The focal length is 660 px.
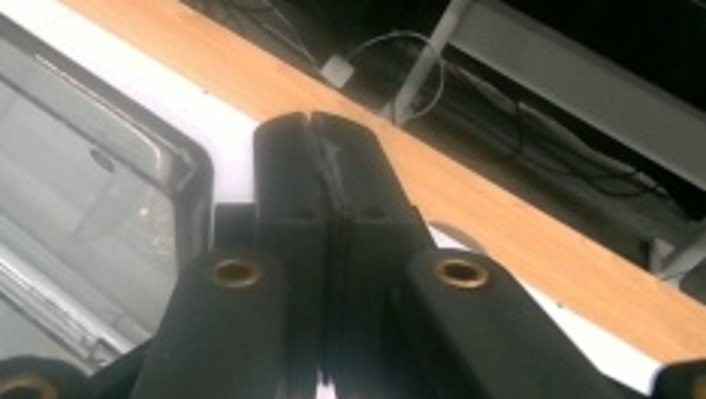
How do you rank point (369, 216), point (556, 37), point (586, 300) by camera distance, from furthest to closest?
point (556, 37) > point (586, 300) > point (369, 216)

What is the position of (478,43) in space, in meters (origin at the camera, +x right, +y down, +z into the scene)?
(0.291, -0.372, 1.596)

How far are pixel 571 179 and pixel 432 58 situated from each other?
21.63 inches

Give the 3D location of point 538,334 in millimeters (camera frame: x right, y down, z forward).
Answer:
(17, 12, 65)

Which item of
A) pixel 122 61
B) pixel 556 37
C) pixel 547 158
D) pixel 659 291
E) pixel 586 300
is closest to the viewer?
pixel 122 61

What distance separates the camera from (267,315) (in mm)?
66

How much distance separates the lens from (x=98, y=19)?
37.4 centimetres

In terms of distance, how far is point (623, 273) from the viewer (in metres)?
0.402

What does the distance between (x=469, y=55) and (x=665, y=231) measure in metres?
0.707

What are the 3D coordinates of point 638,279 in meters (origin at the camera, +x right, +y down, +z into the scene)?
(0.159, 0.044, 0.403)

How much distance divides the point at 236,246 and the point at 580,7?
1557 millimetres

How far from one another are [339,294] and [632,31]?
157.3 cm

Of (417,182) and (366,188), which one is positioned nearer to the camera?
(366,188)

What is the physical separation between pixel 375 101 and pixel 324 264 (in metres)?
1.650

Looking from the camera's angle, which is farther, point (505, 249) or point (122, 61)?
point (505, 249)

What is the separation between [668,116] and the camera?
5.095 feet

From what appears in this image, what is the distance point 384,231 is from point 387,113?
5.275 feet

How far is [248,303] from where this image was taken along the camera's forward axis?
68 mm

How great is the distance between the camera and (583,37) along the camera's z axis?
5.011 feet

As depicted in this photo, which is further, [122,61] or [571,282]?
[571,282]

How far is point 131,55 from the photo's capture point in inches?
12.98

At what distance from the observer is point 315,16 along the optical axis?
1.741 metres

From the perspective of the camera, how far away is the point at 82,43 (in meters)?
0.320
